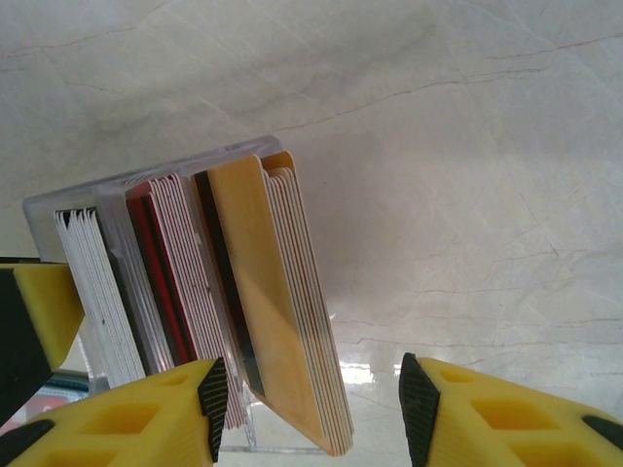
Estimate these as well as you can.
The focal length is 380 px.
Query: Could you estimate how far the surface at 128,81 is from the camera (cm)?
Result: 16.9 centimetres
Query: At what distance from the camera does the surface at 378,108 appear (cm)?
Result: 16.1 centimetres
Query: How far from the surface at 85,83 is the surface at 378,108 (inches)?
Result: 5.2 inches
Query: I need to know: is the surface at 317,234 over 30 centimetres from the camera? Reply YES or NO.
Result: NO
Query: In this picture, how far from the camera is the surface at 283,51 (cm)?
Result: 16.0 centimetres
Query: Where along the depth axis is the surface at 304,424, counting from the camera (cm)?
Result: 11.9 centimetres
